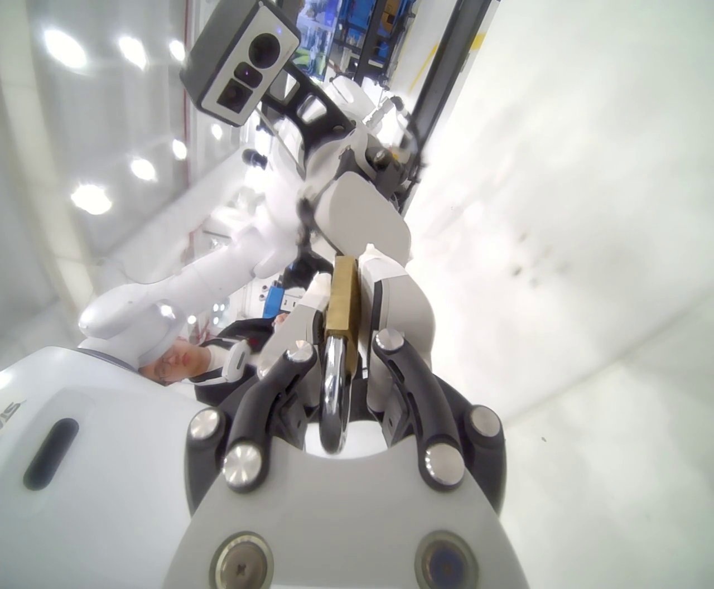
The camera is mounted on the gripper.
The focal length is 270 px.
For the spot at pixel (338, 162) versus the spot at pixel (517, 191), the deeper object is the spot at pixel (517, 191).
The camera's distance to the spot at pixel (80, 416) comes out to 26 cm.
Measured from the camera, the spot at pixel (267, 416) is 7 cm away.
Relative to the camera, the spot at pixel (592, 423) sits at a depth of 16 cm.
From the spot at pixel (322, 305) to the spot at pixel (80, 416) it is 35 cm.
